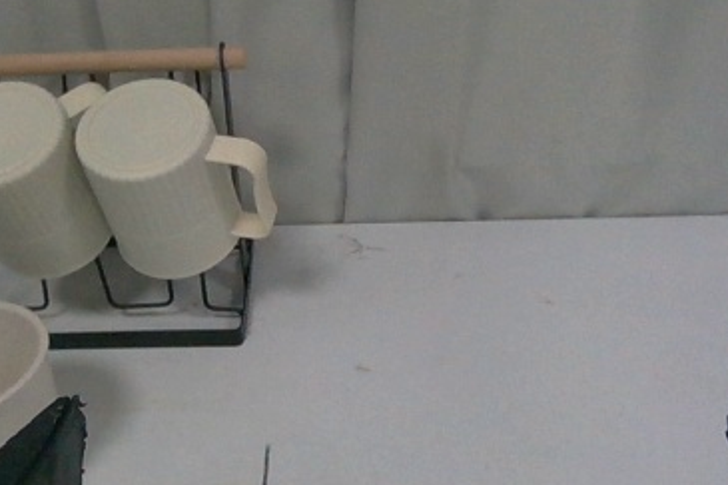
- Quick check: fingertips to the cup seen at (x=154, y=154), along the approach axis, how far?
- approx. 302 mm
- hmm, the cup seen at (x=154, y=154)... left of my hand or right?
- left
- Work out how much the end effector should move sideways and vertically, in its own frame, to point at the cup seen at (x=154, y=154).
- left by 91 mm; down by 108 mm
